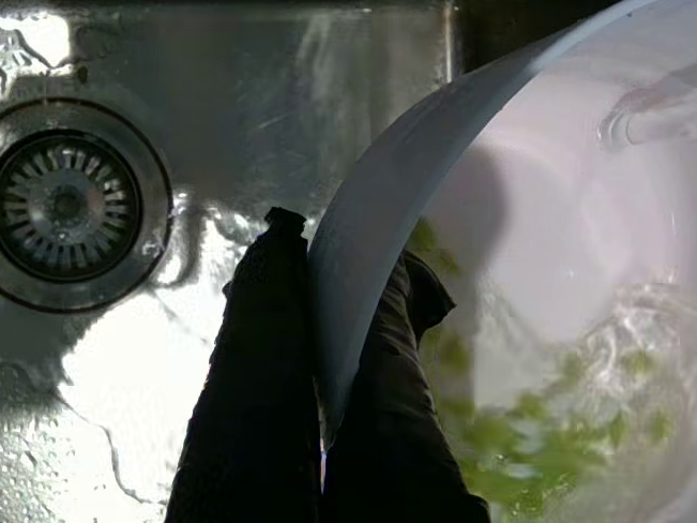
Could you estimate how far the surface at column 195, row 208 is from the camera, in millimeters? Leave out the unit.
385

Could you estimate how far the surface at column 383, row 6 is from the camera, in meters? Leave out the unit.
0.408

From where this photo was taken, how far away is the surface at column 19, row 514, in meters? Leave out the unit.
0.368

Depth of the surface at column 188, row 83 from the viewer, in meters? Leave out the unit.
0.375

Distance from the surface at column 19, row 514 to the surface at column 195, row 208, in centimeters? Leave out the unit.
20.4

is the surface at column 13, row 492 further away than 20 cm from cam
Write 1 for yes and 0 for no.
1

